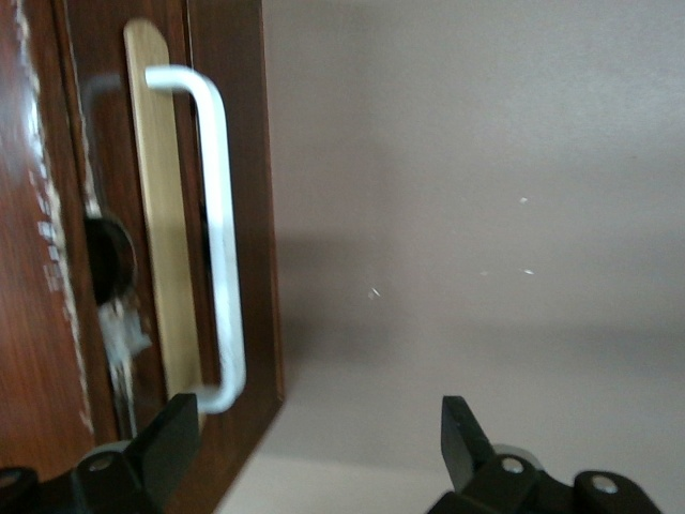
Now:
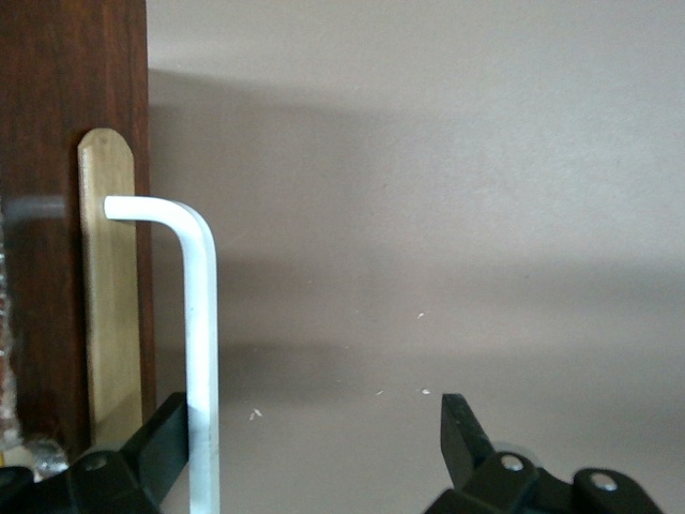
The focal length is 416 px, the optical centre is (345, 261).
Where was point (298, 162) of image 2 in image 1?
[407, 63]
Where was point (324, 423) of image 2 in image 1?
[434, 299]
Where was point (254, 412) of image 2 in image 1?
[373, 290]
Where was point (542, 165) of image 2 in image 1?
[654, 38]
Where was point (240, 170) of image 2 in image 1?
[355, 76]
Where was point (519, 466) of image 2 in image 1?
on the gripper
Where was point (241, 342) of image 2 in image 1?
[361, 229]
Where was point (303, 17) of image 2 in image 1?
out of view
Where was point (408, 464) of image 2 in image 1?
[511, 336]
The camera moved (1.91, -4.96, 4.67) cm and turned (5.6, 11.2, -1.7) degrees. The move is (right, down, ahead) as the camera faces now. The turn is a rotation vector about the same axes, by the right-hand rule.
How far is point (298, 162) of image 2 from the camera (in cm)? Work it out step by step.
Same point in image 1: (407, 63)
Lens distortion: small
Without the rotation = (407, 63) rotated by (-5.6, -11.2, 1.7) degrees = (329, 113)
Shift in y = 113 − 162 = -49 px
Pixels from centre = 113 − 261 = -148 px
Depth = (focal length × move down − pixels from centre × move ahead) ÷ shift = (416 × (-4.96) − (-148) × 4.67) ÷ (-49) = (-2063.36 − (-691.16)) ÷ (-49) = -1372.2 ÷ (-49) = 28.0 cm
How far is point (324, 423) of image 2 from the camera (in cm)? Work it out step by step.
Same point in image 1: (434, 299)
Lens distortion: small
Without the rotation = (434, 299) rotated by (-5.6, -11.2, 1.7) degrees = (350, 341)
Shift in y = 341 − 423 = -82 px
Pixels from centre = 341 − 261 = 80 px
Depth = (focal length × move down − pixels from centre × move ahead) ÷ shift = (416 × (-4.96) − 80 × 4.67) ÷ (-82) = (-2063.36 − 373.6) ÷ (-82) = -2436.96 ÷ (-82) = 29.7 cm
